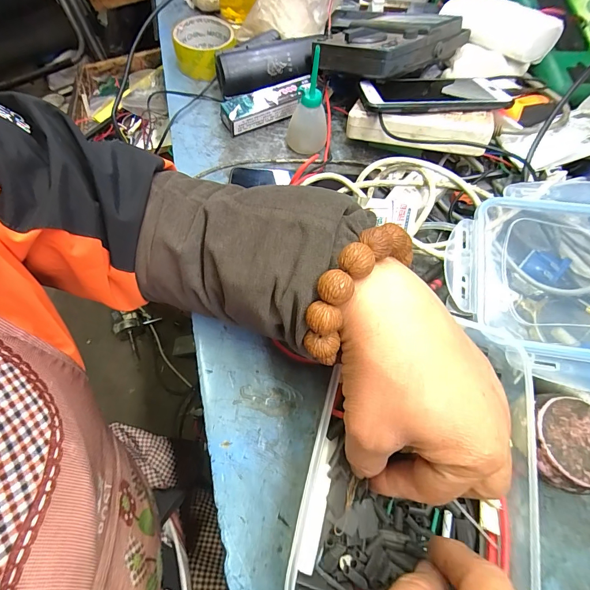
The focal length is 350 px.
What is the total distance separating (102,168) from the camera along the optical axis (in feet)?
0.759

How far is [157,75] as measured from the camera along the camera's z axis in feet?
1.881

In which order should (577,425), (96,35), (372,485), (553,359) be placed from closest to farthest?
(372,485) < (577,425) < (553,359) < (96,35)

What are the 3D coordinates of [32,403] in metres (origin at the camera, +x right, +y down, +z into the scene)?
(-0.144, 0.059, 0.185)

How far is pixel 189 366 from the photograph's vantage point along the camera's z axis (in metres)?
1.098

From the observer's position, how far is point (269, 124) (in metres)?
0.436

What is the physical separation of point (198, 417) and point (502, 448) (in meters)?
0.945

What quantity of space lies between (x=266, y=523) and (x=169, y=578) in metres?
0.179

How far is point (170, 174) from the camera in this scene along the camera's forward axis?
0.276 m

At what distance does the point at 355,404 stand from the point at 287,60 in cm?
43.2

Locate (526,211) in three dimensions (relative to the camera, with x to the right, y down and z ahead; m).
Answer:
(0.205, -0.076, 0.321)

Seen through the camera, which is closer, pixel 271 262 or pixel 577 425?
pixel 271 262

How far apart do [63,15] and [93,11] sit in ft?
0.380

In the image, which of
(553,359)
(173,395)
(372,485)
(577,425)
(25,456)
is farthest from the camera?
(173,395)

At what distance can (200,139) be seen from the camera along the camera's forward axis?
0.418 m

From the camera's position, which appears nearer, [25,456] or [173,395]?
[25,456]

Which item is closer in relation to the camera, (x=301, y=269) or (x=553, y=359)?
(x=301, y=269)

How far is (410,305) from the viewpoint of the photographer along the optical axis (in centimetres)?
18.3

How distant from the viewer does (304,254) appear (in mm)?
190

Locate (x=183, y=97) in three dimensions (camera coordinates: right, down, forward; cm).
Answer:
(-15.6, -27.6, 45.2)

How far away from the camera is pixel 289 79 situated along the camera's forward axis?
0.427 m

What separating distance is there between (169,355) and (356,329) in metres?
1.037

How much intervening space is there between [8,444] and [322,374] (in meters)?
0.218
